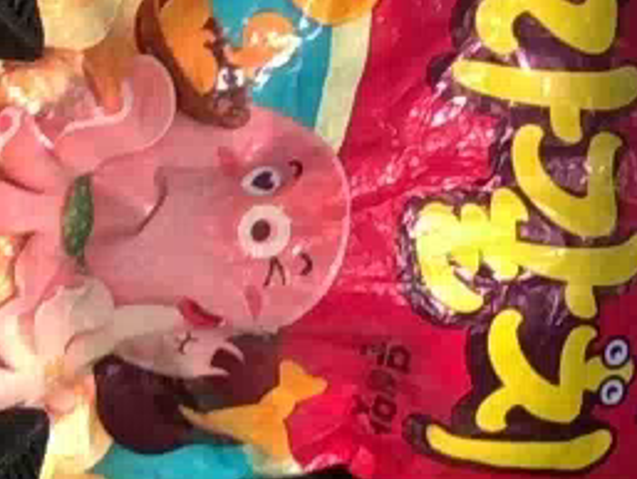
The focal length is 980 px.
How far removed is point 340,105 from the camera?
0.214 meters

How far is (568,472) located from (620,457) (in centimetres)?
1.3

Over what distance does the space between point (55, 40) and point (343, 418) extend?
10.5cm

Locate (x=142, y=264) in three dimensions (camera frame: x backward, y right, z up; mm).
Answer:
(-217, -38, -5)

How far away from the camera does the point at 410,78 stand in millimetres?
214

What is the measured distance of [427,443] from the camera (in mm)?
224

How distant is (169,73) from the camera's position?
8.45 inches

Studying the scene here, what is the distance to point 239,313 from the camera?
217mm

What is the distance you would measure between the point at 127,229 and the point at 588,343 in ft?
0.349

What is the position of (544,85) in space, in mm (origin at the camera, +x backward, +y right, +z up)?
(-214, 50, 34)

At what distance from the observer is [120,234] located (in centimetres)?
21.8

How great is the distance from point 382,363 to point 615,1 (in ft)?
0.320

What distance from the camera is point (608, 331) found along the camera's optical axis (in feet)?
0.722

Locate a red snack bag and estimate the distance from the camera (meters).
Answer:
[340,184], 0.215 meters

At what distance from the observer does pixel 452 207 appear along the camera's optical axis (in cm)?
21.5
